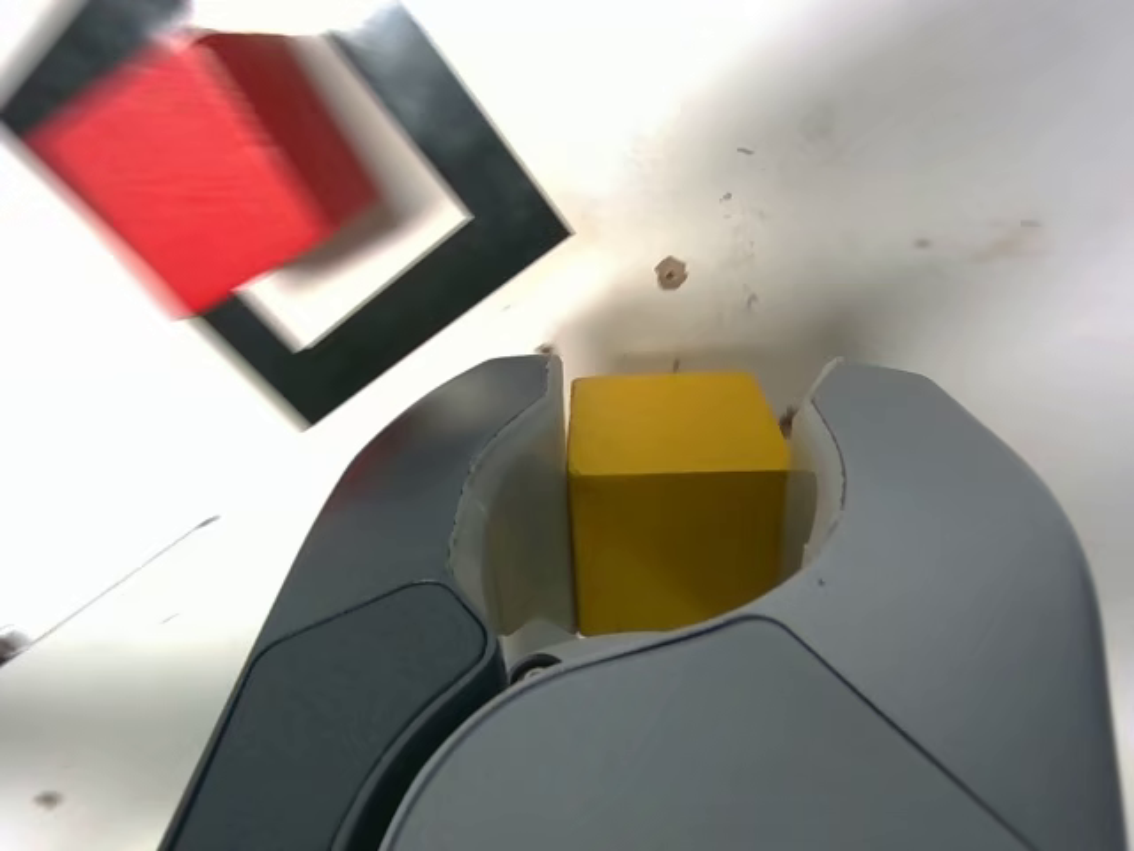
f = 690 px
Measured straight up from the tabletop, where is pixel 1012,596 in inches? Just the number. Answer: 4.8
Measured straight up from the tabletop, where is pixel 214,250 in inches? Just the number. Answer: 1.6
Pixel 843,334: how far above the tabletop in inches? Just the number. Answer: 0.0
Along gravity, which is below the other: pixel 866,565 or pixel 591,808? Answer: pixel 866,565
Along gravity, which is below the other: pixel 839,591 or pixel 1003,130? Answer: pixel 1003,130
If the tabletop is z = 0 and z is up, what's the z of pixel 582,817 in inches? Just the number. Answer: 5.6
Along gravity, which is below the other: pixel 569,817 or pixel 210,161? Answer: pixel 210,161
